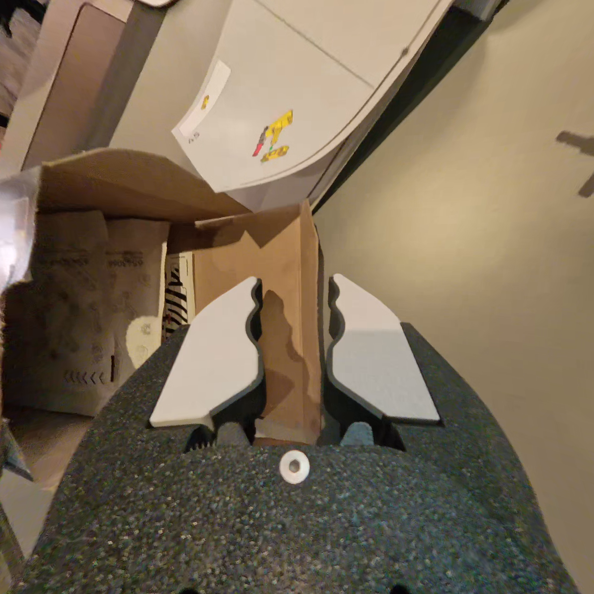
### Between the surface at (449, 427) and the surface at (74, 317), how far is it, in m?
0.224 m.

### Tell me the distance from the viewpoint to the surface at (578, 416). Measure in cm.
11.1 cm.

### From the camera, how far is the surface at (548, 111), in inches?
4.6 in.

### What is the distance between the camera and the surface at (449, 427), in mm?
60 mm.

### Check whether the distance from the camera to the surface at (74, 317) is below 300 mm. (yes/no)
Yes.

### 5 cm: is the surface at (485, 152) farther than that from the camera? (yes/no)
Yes.

